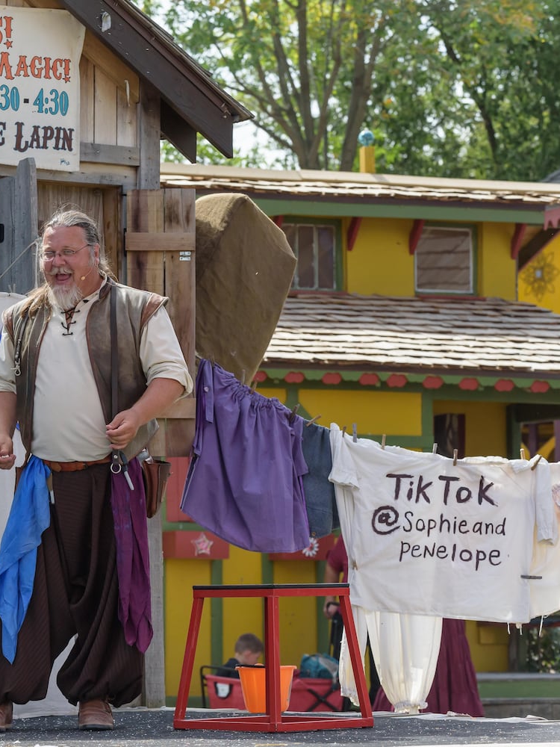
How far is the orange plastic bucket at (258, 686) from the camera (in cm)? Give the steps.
Opposite edges: (237, 669), (297, 669)
True size ≈ 32.4 cm
Size in the image = 297 − 237 = 60 px
Focal length ≈ 3210 px
Depth = focal length × true size ÷ size in the image = 3210 × 32.4 ÷ 60 = 1733.4 cm
